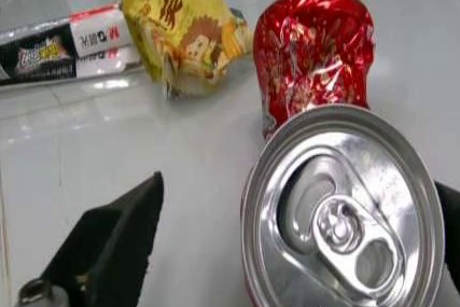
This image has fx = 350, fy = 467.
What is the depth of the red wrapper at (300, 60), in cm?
15.8
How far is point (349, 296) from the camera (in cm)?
9.4
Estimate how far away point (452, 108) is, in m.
0.17
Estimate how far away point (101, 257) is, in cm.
8.6
